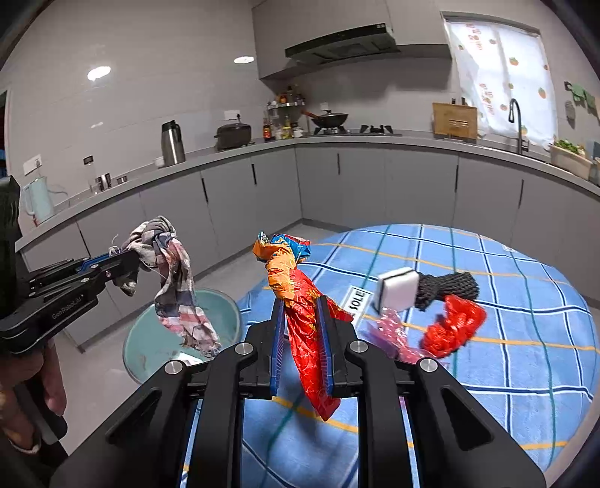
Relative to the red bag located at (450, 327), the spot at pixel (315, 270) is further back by 0.18 metres.
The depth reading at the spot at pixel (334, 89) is 1.80 metres.
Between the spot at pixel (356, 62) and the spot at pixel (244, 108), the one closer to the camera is the spot at pixel (356, 62).
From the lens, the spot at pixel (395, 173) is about 1.32 metres away.
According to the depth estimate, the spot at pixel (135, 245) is 0.17 metres from the camera.
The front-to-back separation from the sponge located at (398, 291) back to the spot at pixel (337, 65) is 1.38 metres.
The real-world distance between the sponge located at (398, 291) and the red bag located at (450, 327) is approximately 0.09 metres.
